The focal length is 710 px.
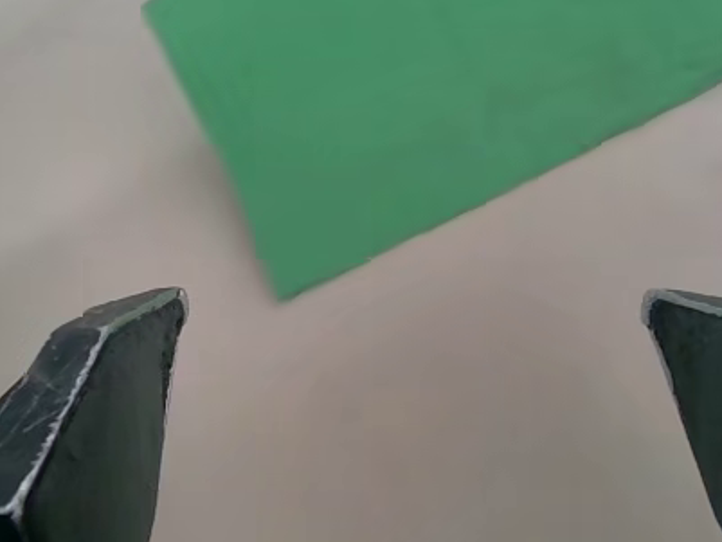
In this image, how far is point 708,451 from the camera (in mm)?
88

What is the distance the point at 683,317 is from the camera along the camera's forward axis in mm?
93

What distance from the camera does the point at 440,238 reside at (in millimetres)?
165

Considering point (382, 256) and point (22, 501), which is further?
point (382, 256)

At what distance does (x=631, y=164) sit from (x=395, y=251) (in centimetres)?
5.7

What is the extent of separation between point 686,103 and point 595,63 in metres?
0.023

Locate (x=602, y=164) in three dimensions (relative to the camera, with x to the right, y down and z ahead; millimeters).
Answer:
(55, -24, 158)

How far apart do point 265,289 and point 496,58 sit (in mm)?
82

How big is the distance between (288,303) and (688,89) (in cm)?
10.5

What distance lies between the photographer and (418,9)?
0.615 feet

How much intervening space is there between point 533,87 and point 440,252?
1.84 inches

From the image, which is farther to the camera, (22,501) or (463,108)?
(463,108)

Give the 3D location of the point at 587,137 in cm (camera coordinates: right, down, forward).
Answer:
(5.2, -3.1, 15.9)

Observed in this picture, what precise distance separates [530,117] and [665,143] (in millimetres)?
31

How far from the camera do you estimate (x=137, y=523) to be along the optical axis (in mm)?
80

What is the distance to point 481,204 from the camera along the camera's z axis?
0.534ft

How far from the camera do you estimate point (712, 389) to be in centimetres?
8.6

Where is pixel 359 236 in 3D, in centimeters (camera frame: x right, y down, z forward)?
(0.0, -0.8, 16.5)

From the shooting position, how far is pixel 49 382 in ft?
0.227

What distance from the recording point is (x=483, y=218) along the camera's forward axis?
16.3 centimetres
